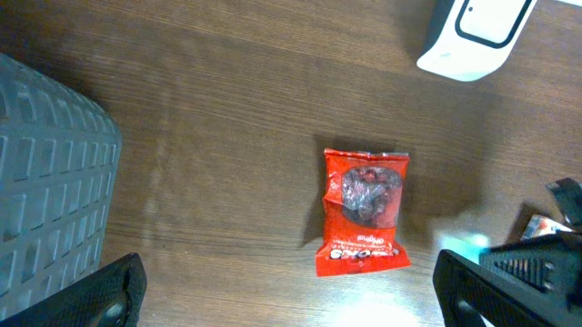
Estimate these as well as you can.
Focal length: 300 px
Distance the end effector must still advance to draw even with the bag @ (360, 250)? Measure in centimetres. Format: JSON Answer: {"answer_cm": 21.0}
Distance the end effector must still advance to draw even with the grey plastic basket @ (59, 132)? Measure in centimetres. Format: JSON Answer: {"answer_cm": 12.4}
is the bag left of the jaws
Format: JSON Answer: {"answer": false}
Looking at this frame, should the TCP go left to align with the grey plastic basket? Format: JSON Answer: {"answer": true}
